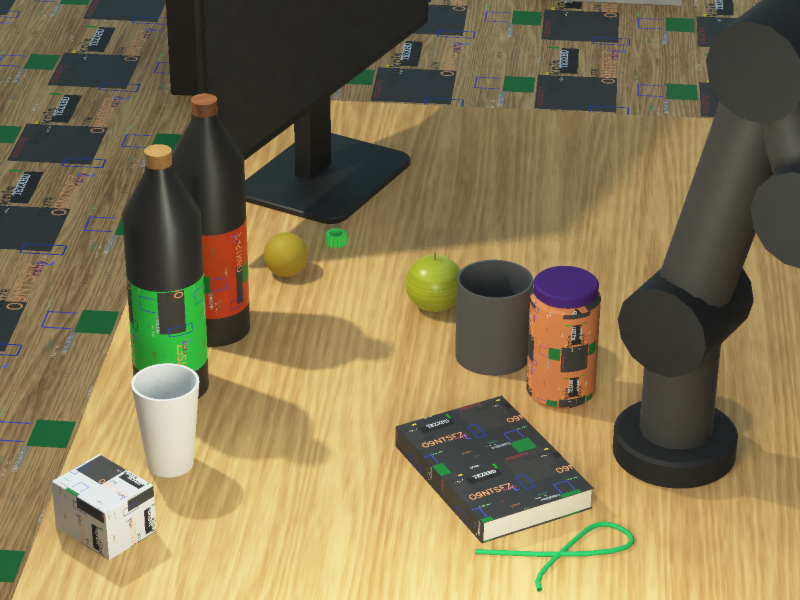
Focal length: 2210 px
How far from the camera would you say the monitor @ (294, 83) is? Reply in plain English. 2.88 m or so.
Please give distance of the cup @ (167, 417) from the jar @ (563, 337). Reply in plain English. My estimate is 0.46 m.
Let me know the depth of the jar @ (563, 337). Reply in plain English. About 2.50 m.
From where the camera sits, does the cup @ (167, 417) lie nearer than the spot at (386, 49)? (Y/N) Y
